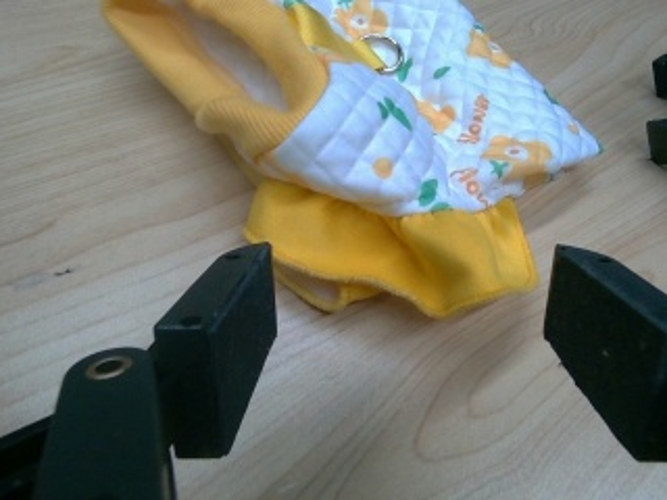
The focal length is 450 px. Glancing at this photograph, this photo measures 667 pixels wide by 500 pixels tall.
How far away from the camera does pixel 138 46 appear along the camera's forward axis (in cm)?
18.3

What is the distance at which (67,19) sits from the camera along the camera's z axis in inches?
8.79

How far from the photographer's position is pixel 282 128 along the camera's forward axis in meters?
0.136

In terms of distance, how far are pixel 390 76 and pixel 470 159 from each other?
7.0cm

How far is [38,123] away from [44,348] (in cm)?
9.7

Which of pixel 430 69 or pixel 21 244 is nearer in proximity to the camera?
pixel 21 244

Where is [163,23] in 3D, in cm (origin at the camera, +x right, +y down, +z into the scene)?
(-6.8, -9.1, 18.7)

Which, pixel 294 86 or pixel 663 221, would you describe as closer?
pixel 294 86

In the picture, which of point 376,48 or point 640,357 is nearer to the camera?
point 640,357

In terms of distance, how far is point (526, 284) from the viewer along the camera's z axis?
5.25 inches

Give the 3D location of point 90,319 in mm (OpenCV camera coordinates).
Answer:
(-73, 21, 142)

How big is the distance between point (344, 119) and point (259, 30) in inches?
2.42

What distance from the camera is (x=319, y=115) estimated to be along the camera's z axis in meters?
0.137

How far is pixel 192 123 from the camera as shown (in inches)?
7.63

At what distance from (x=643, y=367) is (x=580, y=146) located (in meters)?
0.142

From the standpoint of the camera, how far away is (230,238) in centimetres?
16.3

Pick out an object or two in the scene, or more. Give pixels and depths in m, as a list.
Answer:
- garment [386, 115]: 0.148 m

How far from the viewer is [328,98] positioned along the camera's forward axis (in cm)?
14.0
